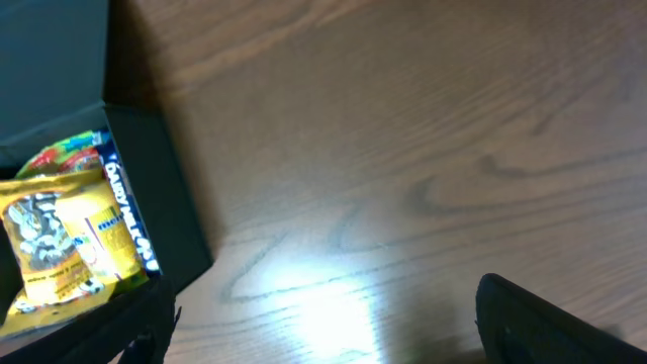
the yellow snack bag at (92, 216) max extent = 3.8 inches
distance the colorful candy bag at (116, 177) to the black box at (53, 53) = 5.5 inches
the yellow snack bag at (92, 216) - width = 2.0 inches
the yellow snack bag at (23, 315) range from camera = 13.0 inches
